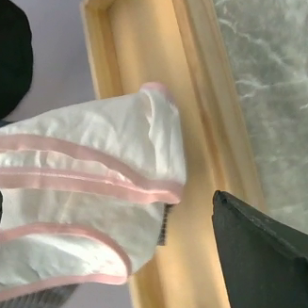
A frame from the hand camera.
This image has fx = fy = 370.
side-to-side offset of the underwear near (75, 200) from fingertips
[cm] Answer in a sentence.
The side offset from the fingertips to the underwear near (75, 200) works out to 3.1 centimetres to the left.

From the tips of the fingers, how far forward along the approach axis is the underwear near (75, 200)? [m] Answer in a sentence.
The gripper's remaining advance to be level with the underwear near (75, 200) is 0.078 metres.

